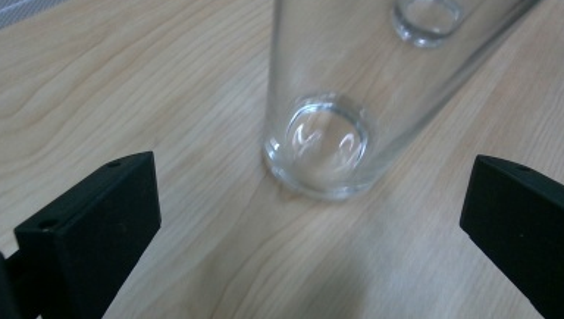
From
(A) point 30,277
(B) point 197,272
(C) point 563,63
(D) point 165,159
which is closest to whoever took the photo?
(A) point 30,277

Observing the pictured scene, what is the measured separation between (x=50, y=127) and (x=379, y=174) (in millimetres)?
153

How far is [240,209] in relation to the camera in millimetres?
135

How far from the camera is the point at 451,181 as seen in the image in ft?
0.499

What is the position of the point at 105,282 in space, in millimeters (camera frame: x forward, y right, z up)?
(66, -37, -26)

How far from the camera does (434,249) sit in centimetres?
13.6

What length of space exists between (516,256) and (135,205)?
9.0cm

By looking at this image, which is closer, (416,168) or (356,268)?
(356,268)

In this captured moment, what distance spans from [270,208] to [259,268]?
0.025m

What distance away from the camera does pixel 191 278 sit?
0.120 m

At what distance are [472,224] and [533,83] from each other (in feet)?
0.517

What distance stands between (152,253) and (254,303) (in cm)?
4.4

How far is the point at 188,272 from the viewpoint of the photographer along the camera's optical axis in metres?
0.121

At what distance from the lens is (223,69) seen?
17.1 centimetres

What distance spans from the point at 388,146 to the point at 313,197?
0.047 meters

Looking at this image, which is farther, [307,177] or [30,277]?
[307,177]

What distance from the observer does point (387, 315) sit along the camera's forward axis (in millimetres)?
122

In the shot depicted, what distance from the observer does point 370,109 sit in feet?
0.537

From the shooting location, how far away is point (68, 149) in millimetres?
139

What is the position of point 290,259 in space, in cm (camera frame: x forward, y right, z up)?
(12.8, 0.3, -4.0)

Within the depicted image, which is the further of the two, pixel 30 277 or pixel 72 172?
pixel 72 172

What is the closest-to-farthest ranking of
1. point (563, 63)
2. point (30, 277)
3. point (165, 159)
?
point (30, 277), point (165, 159), point (563, 63)

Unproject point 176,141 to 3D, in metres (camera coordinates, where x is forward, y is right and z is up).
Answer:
(0.147, -0.049, 0.008)
